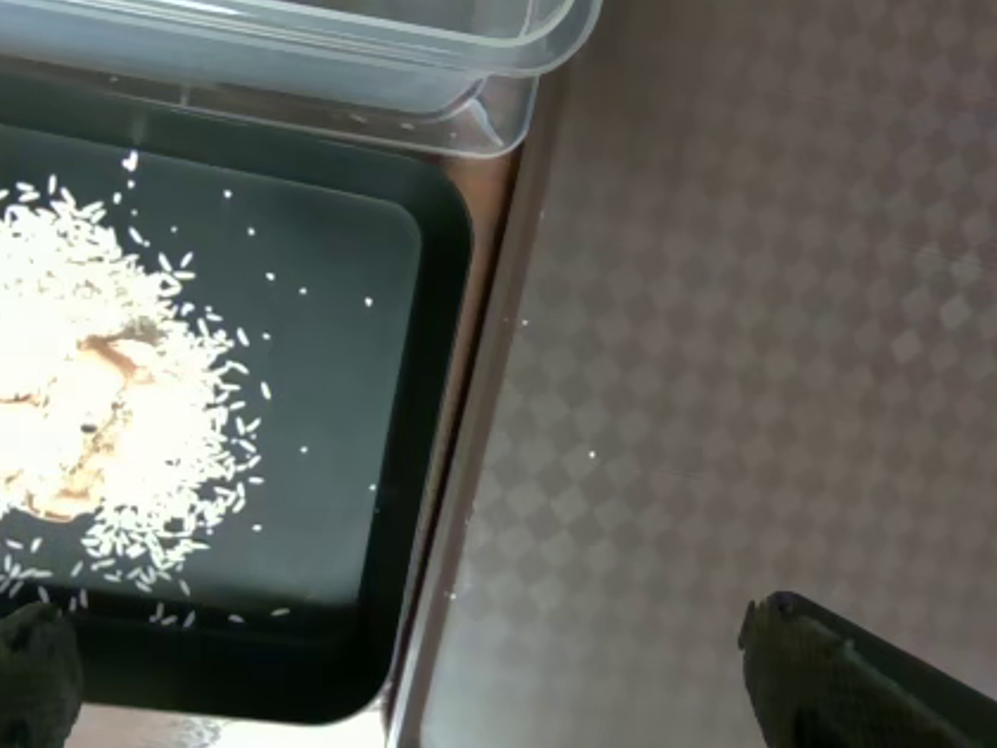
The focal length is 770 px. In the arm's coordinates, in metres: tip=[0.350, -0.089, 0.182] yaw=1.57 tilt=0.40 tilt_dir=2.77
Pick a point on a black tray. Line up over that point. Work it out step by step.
Black tray: pixel (347, 207)
Spot straight below the gripper: (322, 417)
Offset right in the picture ≈ 0.009 m
Offset up in the picture ≈ 0.075 m
Picture right, in the arm's axes = (cos(yaw), sin(yaw)) = (cos(1.57), sin(1.57)) = (0.001, 1.000)
Picture up, in the arm's axes = (-sin(yaw), cos(yaw)) = (-1.000, 0.001)
Move = offset right × picture right + offset up × picture up = 0.009 × (0.001, 1.000) + 0.075 × (-1.000, 0.001) = (-0.075, 0.009) m
Goal = tip + move = (0.350, -0.089) + (-0.075, 0.009) = (0.275, -0.080) m
Length of the move = √((-0.075)² + 0.009²) = 0.076 m
Lined up before the move (within 0.02 m)? 0.076 ≥ 0.02, so no
